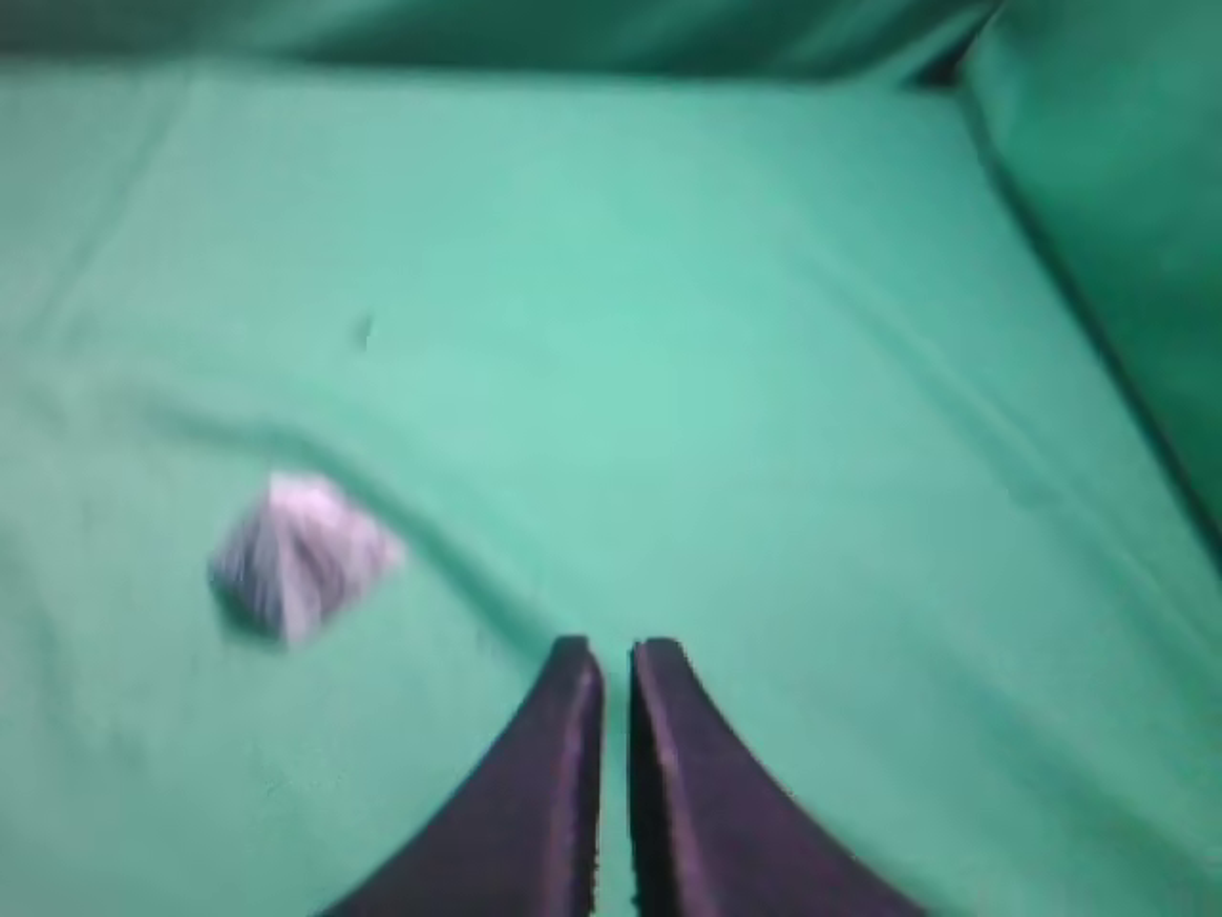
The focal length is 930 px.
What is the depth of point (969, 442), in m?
0.448
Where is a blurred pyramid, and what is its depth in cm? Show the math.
Pixel: (298, 556)
Edges: (248, 627), (350, 501)
Apparent span = sqrt((350 - 248)^2 + (627 - 501)^2) = 162 px
True span: about 6.6 cm
Distance from the camera = focal length * true span / apparent span = 930 * 6.6 / 162 = 37.9 cm
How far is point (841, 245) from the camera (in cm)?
54.9
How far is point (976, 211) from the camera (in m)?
0.567
